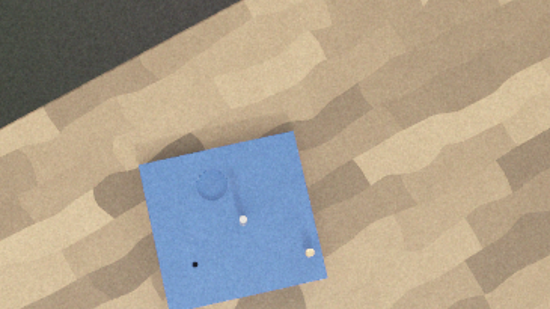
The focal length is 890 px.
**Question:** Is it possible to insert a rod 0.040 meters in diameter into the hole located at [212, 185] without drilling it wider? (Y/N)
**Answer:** N

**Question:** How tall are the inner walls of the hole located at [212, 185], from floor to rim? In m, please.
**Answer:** 0.005

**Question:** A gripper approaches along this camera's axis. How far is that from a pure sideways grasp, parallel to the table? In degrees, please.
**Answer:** 82

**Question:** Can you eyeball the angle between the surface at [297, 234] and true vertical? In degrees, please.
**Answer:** 90

